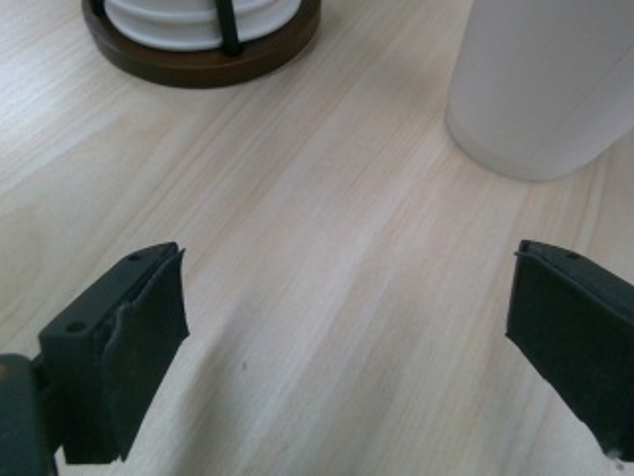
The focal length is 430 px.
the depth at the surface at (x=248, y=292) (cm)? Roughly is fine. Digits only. 14
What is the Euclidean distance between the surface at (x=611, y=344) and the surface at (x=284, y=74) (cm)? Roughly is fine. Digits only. 16
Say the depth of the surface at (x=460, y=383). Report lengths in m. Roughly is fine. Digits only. 0.13
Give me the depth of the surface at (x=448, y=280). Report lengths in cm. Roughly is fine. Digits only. 15
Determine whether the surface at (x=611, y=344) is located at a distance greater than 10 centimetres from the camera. No.
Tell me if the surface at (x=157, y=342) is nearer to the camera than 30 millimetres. No.
